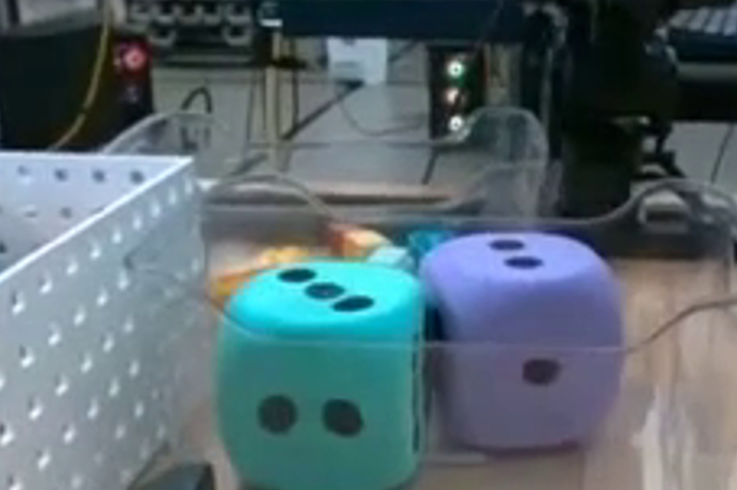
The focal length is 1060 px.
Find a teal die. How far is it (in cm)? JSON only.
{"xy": [316, 355], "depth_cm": 41.4}
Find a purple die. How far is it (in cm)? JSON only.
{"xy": [521, 287], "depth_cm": 45.5}
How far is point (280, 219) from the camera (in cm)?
78.6
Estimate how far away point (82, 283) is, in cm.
40.5
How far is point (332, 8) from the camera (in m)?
1.252
